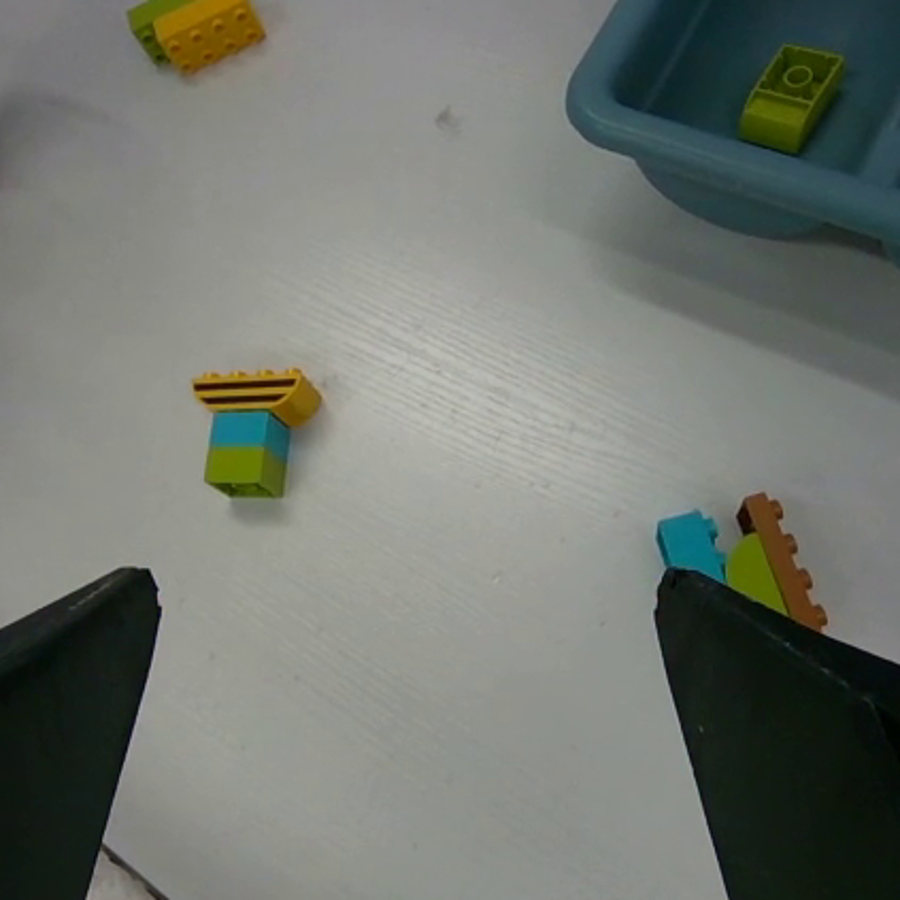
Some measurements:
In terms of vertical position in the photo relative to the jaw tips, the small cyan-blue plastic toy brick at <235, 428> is further up.
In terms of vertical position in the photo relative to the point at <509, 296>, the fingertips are further down.
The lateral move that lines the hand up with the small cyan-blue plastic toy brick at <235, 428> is 8.7 cm to the left.
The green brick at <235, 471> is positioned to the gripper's left.
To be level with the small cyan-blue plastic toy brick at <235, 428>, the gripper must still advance 21.8 cm.
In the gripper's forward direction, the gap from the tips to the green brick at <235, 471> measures 19.7 cm.
